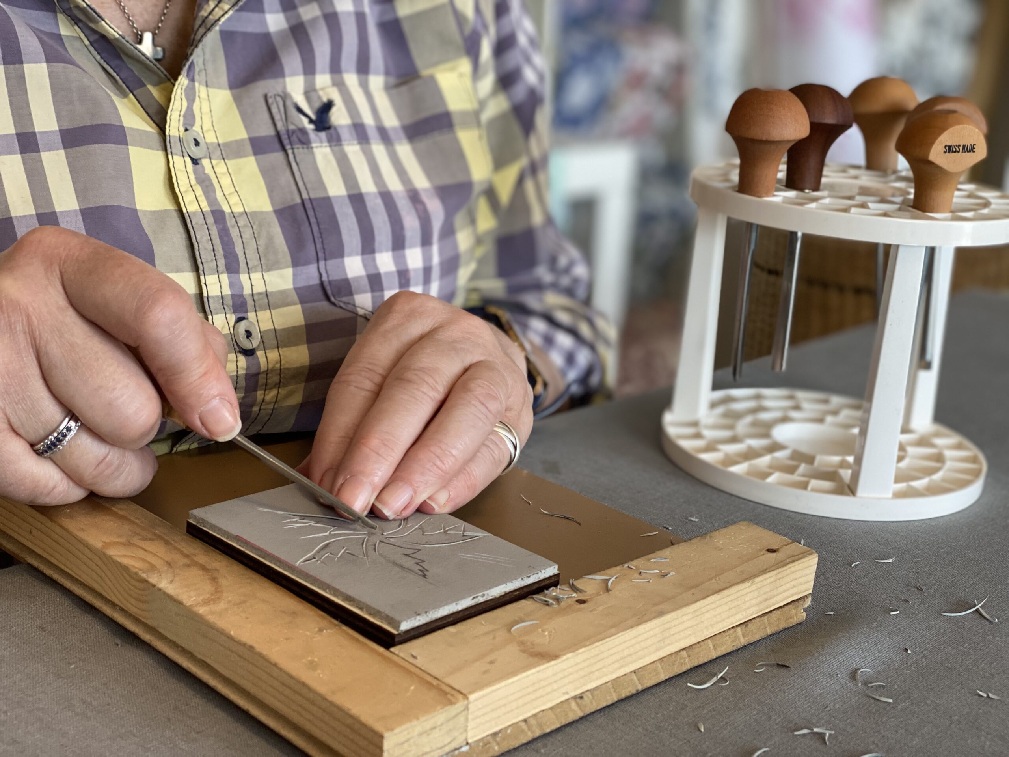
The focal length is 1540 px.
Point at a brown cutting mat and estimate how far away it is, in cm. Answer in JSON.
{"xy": [483, 512], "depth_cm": 59.6}
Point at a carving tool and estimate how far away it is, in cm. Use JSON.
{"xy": [760, 174], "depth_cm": 63.6}
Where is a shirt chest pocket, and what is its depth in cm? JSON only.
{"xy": [388, 182], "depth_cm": 74.1}
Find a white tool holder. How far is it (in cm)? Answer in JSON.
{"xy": [901, 366], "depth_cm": 63.6}
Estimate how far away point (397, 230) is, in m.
0.734
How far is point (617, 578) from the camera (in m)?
0.539
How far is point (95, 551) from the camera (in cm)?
54.1
